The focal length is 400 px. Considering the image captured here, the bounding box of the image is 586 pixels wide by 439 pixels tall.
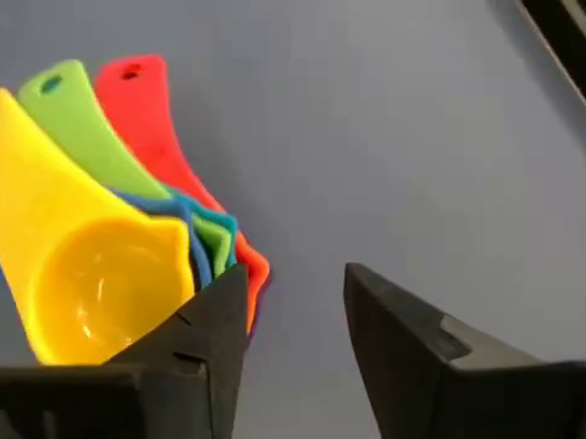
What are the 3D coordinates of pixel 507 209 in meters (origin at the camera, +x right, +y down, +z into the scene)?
(0.080, -0.004, 0.154)

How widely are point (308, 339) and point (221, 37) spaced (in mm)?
128

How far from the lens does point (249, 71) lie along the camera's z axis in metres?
0.17

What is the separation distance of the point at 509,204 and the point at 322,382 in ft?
0.32

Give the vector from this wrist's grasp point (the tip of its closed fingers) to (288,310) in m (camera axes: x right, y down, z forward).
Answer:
(-0.006, 0.015, 0.040)

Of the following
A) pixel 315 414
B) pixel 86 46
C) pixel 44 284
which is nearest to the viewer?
pixel 44 284

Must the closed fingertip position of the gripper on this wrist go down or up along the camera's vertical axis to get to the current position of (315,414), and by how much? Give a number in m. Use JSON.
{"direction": "down", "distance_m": 0.051}

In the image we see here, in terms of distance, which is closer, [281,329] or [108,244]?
[108,244]

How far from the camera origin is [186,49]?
0.546 feet

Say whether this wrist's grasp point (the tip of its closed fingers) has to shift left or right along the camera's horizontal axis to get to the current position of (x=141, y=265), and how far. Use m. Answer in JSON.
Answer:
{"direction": "left", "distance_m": 0.045}

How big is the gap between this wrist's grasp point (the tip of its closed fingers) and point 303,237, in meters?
0.05

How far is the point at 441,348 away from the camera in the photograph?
2.59 inches

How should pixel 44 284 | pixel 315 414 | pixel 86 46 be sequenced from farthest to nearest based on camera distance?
pixel 86 46, pixel 315 414, pixel 44 284

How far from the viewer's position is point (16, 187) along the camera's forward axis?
10.3 cm

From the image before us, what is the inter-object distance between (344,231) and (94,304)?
9.1 cm

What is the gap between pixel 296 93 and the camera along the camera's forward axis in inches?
6.51

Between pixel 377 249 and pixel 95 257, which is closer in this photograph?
pixel 95 257

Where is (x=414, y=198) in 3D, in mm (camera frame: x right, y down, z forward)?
(46, -8, 156)

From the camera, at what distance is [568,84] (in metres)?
0.16

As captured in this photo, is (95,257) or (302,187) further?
(302,187)

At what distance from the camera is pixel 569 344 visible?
0.15 m

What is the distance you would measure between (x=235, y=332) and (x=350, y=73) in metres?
0.12

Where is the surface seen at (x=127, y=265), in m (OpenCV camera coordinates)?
(-0.045, 0.012, 0.105)

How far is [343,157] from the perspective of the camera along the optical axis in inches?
6.31

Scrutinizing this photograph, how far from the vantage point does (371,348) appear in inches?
3.50

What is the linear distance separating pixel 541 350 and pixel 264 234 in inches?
4.22

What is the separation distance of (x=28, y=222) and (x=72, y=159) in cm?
2.0
